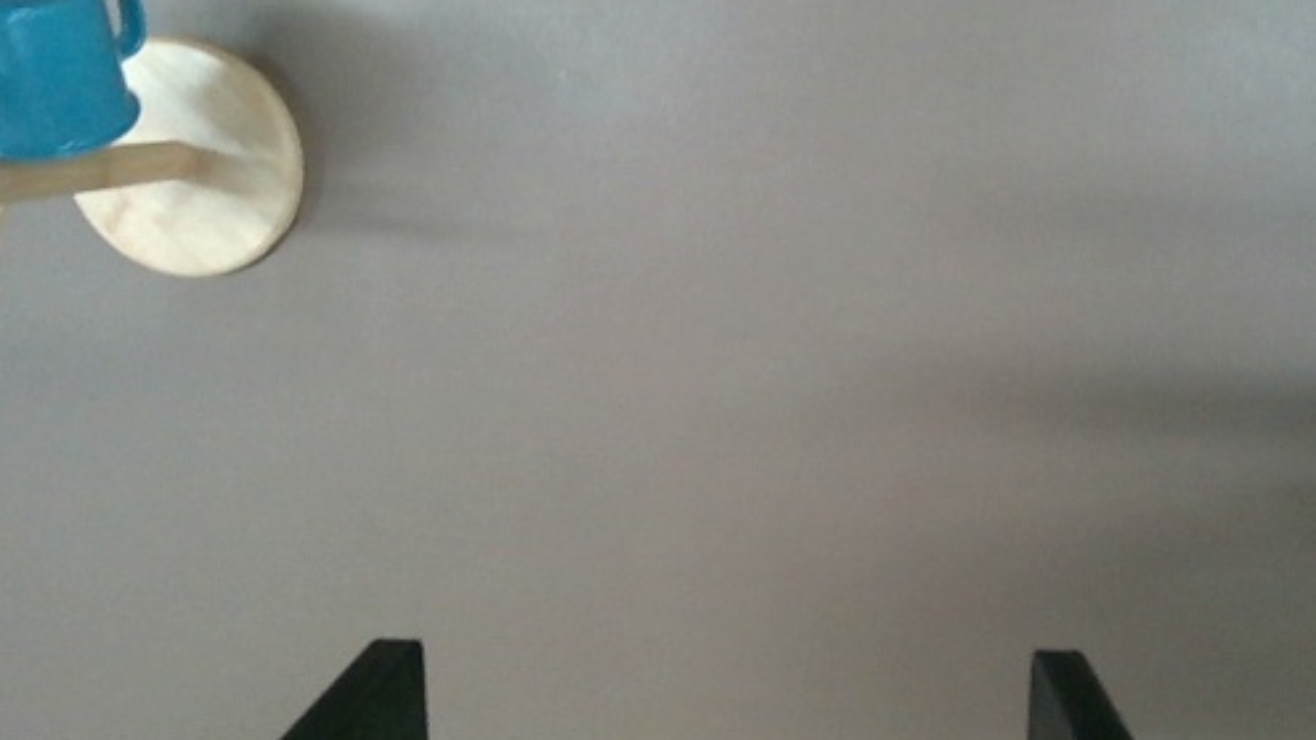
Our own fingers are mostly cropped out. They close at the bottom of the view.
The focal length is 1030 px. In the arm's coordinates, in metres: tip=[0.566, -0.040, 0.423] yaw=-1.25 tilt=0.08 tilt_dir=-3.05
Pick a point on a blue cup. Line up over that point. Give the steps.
Blue cup: pixel (33, 49)
Spot straight below the gripper: (789, 302)
Gap right in the picture ≈ -0.299 m
Gap up in the picture ≈ 0.134 m
Picture right, in the arm's axes = (cos(yaw), sin(yaw)) = (cos(-1.25), sin(-1.25)) = (0.315, -0.949)
Picture up, in the arm's axes = (-sin(yaw), cos(yaw)) = (0.949, 0.315)
Move = gap right × picture right + gap up × picture up = -0.299 × (0.315, -0.949) + 0.134 × (0.949, 0.315) = (0.033, 0.326) m
Goal = tip + move = (0.566, -0.040) + (0.033, 0.326) = (0.599, 0.286) m
Distance to move = √(0.033² + 0.326²) = 0.328 m
Lined up already (within 0.02 m)? 0.328 ≥ 0.02, so no
